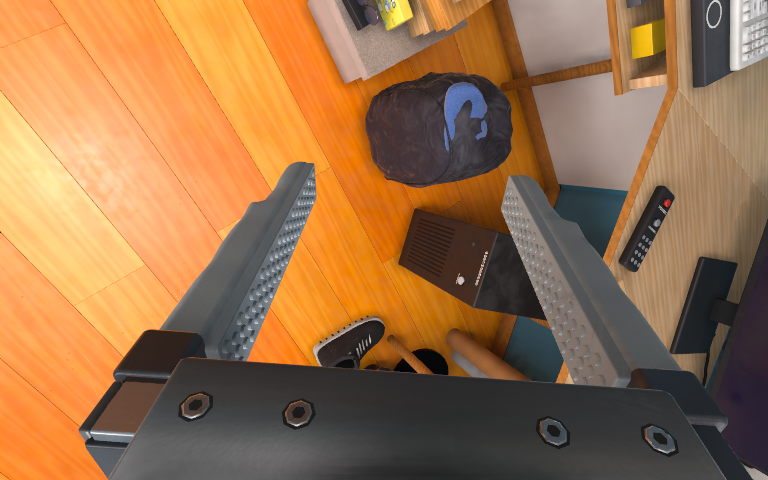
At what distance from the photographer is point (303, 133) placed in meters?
1.10

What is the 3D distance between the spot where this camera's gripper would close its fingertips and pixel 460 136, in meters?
0.71

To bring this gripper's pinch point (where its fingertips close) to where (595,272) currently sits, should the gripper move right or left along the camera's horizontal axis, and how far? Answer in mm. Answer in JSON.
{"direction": "right", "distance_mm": 46}

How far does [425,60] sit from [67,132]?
3.174 ft

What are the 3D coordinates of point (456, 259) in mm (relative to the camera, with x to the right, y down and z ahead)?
(197, 53, 1046)

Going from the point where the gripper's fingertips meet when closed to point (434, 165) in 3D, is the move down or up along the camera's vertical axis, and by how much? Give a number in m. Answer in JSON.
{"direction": "up", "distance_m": 0.149}

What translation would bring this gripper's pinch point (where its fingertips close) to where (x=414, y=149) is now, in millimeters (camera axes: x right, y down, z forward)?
(61, -191, 747)

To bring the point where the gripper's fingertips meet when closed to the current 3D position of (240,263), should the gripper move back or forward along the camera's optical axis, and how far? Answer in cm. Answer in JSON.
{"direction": "back", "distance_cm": 6.5}

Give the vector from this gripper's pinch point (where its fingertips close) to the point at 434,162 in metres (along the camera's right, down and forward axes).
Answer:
(0.105, -0.155, 0.719)

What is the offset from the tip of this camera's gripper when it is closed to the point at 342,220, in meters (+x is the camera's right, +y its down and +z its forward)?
(-0.141, -0.038, 1.039)

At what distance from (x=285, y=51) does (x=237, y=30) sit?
0.407ft

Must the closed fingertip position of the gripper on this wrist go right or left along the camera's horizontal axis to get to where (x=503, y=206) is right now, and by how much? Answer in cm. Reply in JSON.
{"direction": "right", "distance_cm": 4.0}

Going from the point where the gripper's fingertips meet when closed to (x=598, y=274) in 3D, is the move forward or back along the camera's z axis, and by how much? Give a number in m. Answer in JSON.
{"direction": "back", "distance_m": 0.062}

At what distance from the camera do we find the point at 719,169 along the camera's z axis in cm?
77.7

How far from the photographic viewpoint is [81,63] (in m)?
0.86

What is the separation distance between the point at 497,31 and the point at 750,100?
0.76 metres

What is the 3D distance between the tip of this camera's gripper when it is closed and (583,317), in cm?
9.2

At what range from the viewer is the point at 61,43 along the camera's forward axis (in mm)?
844

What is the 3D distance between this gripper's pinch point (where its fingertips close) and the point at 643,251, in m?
0.70

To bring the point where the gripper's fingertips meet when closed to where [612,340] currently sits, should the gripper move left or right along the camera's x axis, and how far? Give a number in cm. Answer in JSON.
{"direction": "right", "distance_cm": 3.9}
